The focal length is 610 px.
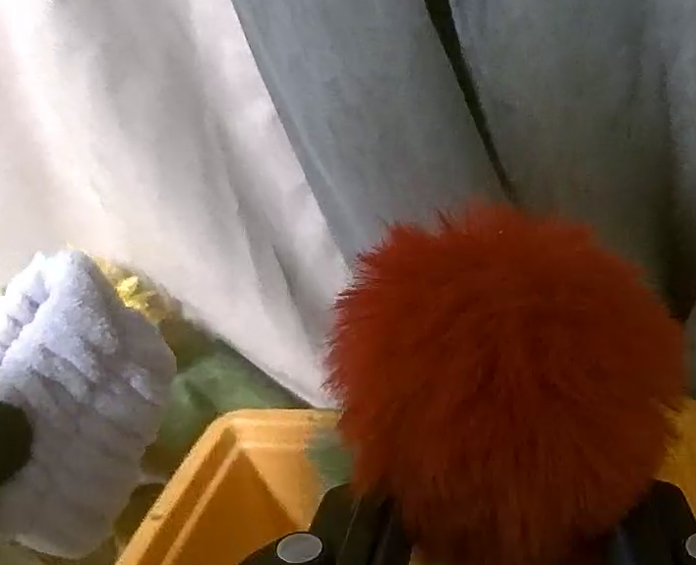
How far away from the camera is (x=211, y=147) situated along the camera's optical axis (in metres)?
0.349

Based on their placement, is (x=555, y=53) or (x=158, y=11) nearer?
(x=555, y=53)

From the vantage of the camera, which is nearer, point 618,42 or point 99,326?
point 99,326

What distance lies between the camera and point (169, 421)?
0.351 meters

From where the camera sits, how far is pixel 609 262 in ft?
0.332

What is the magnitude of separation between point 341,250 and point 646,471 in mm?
325

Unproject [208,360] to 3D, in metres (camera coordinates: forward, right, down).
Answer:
(0.378, -0.090, 0.048)

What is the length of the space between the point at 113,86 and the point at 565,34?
0.234 meters

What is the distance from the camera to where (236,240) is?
352 millimetres

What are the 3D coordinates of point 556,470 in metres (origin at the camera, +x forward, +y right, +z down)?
(0.087, 0.031, 0.029)

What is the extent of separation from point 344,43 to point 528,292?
0.178 meters

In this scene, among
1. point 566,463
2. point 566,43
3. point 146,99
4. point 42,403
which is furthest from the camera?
point 146,99

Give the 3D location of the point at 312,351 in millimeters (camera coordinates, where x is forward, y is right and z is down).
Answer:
(379, -23, 43)

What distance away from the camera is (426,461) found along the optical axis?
96 mm

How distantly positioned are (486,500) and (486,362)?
2.3 cm

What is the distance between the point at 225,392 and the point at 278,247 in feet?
0.315

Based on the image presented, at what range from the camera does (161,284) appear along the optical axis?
364 mm

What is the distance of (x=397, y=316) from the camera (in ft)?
0.350

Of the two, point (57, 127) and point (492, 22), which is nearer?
point (492, 22)

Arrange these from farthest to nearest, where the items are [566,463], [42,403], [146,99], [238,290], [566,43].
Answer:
[238,290] → [146,99] → [566,43] → [42,403] → [566,463]

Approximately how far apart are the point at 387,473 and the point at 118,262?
0.319 meters

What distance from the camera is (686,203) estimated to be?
0.257 meters

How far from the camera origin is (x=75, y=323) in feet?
0.524
